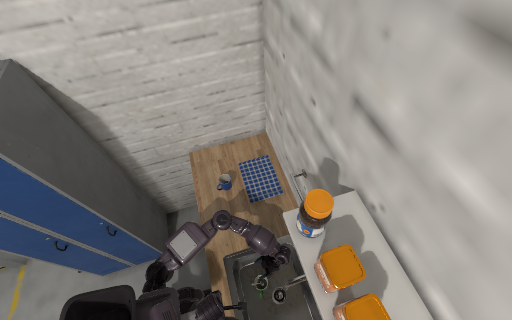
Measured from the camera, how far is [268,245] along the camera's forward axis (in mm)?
1118

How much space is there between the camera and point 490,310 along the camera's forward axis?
0.399 meters

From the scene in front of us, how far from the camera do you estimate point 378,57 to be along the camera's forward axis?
491mm

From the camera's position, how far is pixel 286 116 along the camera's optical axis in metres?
1.232

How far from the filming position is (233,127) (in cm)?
173.7

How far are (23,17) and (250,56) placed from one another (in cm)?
96.0

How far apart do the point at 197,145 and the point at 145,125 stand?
402 mm

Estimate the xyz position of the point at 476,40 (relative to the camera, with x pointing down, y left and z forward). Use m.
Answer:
(-0.159, -0.293, 0.313)

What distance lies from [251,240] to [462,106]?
96.4 centimetres

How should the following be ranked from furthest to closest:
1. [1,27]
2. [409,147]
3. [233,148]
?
[233,148] > [1,27] > [409,147]

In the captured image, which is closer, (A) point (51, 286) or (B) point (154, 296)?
(B) point (154, 296)

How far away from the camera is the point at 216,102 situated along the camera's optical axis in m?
1.508

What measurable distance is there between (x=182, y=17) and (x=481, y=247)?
1258 mm

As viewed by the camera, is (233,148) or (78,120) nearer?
(78,120)

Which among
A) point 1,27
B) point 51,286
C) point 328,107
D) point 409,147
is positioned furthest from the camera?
point 51,286

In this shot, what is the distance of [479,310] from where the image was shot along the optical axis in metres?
0.420

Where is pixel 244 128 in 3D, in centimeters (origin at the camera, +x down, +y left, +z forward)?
(-23.8, 8.7, 178.1)

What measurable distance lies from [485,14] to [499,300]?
0.430 metres

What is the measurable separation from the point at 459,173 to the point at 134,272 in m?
2.531

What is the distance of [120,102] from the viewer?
1313 mm

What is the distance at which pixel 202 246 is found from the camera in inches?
44.10

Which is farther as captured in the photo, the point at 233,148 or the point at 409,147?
the point at 233,148

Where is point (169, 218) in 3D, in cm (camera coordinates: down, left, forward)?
(61.1, 90.4, 246.1)
